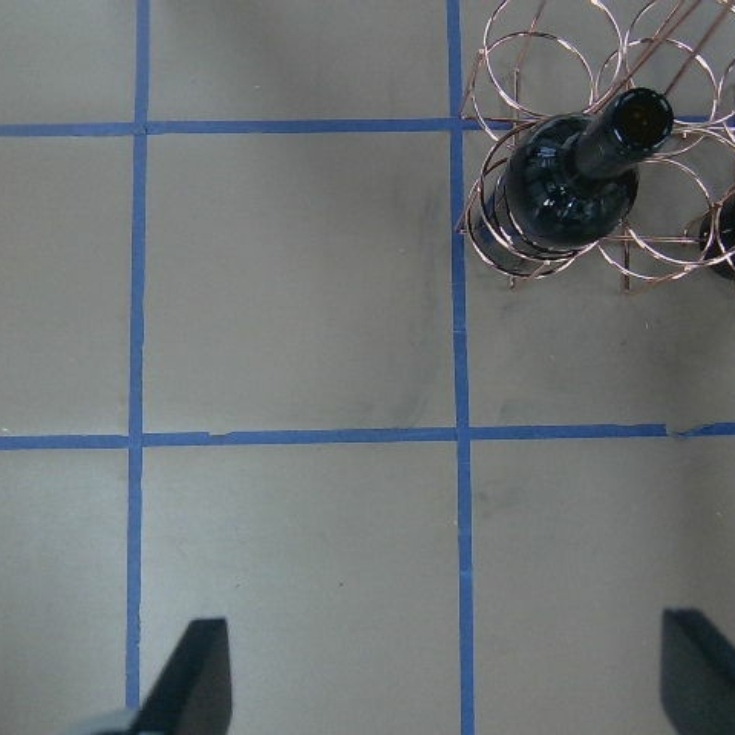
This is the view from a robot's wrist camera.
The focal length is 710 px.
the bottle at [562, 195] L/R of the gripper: Right
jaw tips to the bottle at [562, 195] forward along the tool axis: 8.5 in
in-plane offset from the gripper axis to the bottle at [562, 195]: Right: 3.0 in and up: 5.0 in
